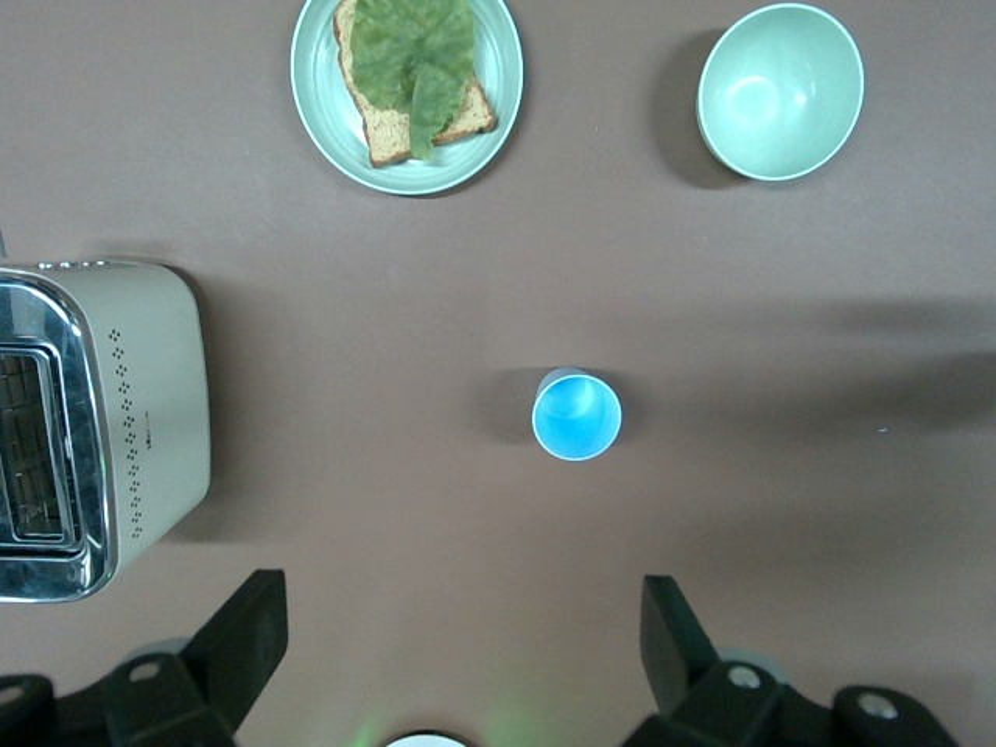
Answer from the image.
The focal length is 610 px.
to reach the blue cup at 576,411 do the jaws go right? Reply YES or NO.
YES
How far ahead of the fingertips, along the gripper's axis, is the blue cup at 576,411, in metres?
0.42
